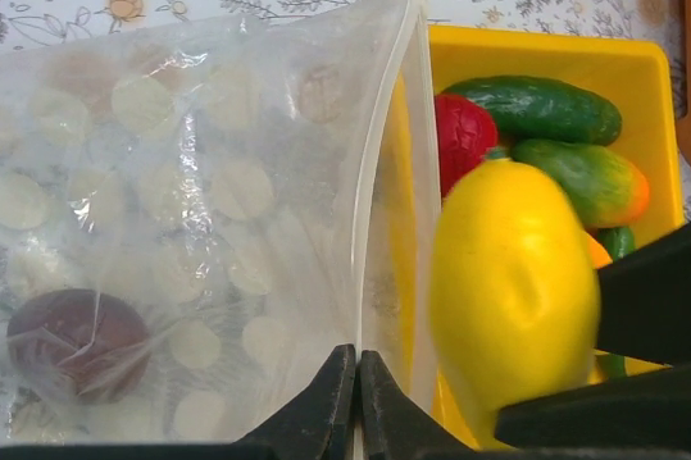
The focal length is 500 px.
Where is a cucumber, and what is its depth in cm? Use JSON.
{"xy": [539, 105], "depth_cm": 35.7}
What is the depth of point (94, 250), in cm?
28.3
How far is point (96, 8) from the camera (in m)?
0.282
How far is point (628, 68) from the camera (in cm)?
38.6
